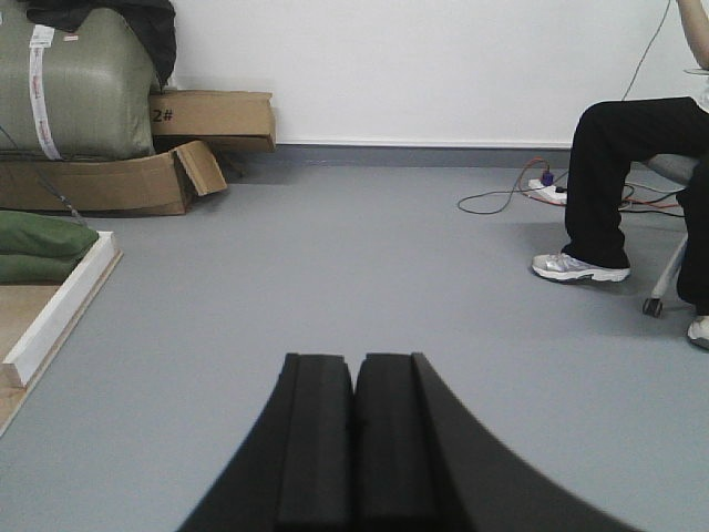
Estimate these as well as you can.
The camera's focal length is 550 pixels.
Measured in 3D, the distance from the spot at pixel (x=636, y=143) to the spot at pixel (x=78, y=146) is 1.89 metres.
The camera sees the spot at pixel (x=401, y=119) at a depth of 2.61 metres.
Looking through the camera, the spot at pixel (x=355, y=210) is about 2.32 metres away.
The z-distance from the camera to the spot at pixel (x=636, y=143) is 1.67 metres.
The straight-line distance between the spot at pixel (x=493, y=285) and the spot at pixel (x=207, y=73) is 1.60 metres.
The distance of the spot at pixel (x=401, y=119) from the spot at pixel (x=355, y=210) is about 0.58 metres.
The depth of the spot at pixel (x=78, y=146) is 2.01 metres.
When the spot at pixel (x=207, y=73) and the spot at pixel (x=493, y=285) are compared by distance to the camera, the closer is the spot at pixel (x=493, y=285).
